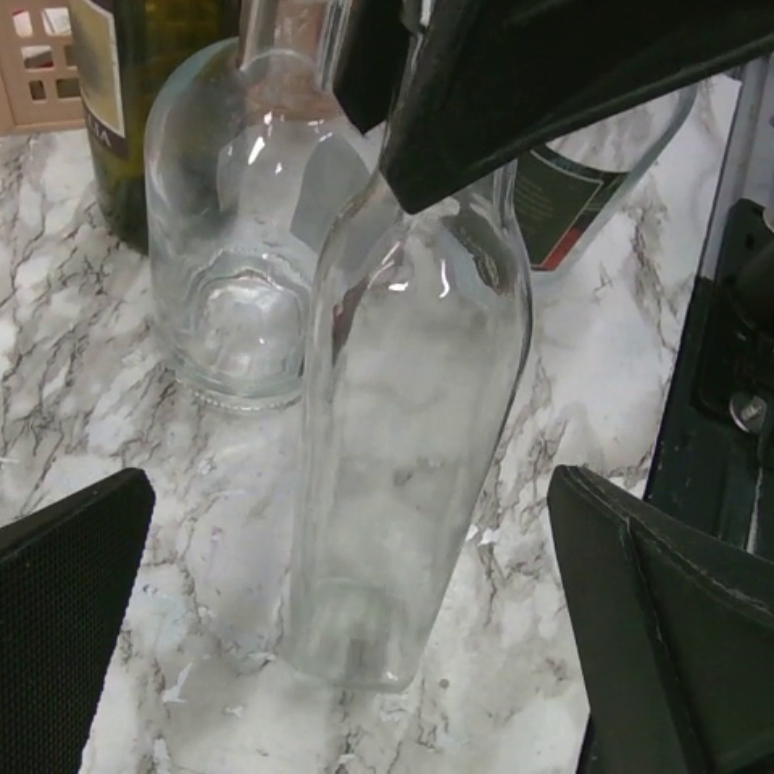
If I widen the canvas only on the side opposite where the wine bottle located at (136, 36) lies relative to the gripper, do I extend the right or left edge?
Answer: Right
In photo terms, if a rope tied to the wine bottle located at (136, 36) is pulled leftwards, does the wine bottle located at (136, 36) move toward the centre or away from the centre?
Answer: Away from the centre
